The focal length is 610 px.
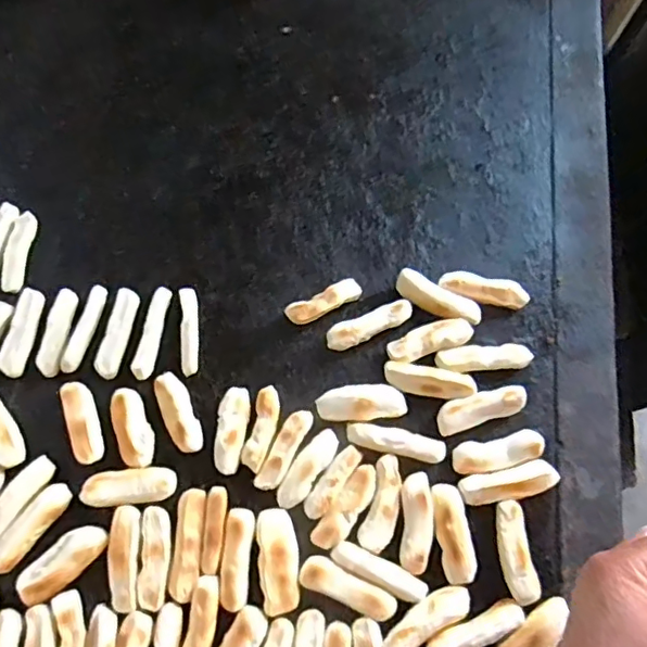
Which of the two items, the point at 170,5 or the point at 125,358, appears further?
the point at 170,5

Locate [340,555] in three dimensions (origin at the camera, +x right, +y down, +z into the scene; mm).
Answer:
(12, 166, 439)

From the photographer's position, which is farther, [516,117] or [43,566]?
[516,117]

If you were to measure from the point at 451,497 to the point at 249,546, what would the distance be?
15.0 cm

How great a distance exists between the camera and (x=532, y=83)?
0.563m

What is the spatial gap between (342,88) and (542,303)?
0.262 meters

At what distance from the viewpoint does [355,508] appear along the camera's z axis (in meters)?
0.446

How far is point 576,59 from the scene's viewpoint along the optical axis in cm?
57.1

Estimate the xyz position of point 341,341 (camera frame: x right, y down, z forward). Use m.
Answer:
(0.014, 0.014, 0.479)

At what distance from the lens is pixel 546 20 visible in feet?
1.917

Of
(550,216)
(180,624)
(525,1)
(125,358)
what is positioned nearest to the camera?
(180,624)

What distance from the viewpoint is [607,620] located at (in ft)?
0.989

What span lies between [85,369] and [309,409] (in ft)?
0.592

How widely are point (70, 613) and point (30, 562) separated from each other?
0.154ft

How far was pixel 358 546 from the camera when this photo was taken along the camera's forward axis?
1.442ft

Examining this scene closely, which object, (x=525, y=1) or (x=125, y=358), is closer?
(x=125, y=358)

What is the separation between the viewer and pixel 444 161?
53.5 centimetres

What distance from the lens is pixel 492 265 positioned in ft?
1.682

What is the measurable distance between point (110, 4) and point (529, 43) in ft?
1.318

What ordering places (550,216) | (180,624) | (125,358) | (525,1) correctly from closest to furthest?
1. (180,624)
2. (125,358)
3. (550,216)
4. (525,1)

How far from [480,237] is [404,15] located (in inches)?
9.10

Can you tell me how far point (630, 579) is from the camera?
0.321 metres

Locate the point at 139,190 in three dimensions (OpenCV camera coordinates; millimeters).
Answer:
(-158, -114, 525)
